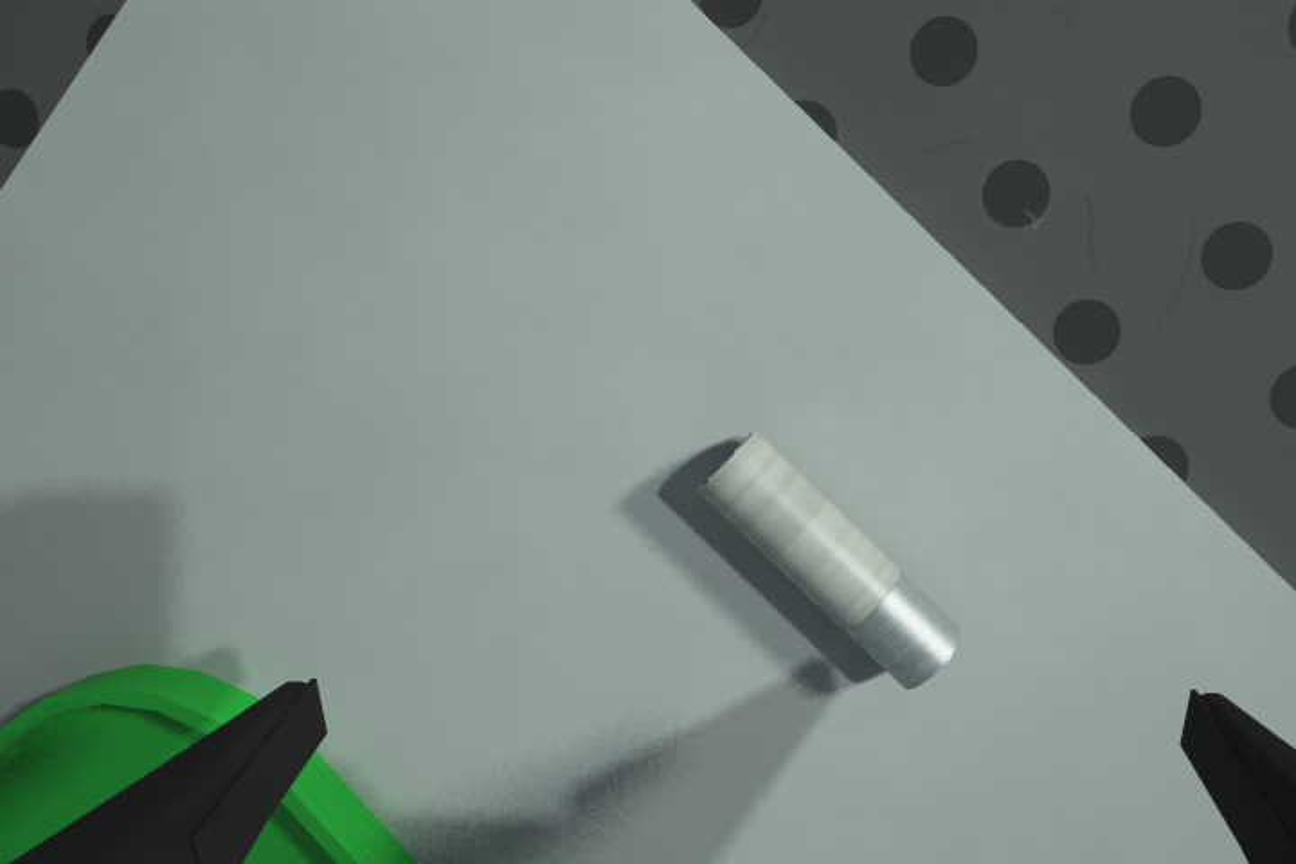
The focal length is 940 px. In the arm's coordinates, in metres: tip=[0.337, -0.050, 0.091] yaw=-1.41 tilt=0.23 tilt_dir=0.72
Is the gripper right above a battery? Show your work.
Battery: at (832, 562)
Spot straight below the gripper: (795, 578)
Error right in the image ~ 0.006 m
Error up in the image ~ 0.004 m
Image right, in the arm's axes = (cos(yaw), sin(yaw)) = (cos(-1.41), sin(-1.41)) = (0.160, -0.987)
Image up, in the arm's axes = (-sin(yaw), cos(yaw)) = (0.987, 0.160)
Move = error right * image right + error up * image up = 0.006 * (0.160, -0.987) + 0.004 * (0.987, 0.160) = (0.005, -0.005) m
Target = tip + move = (0.337, -0.050) + (0.005, -0.005) = (0.342, -0.055) m
Length of the move = sqrt(0.005**2 + (-0.005)**2) = 0.007 m
Lined up (within 0.02 m)? 0.007 < 0.02, so yes
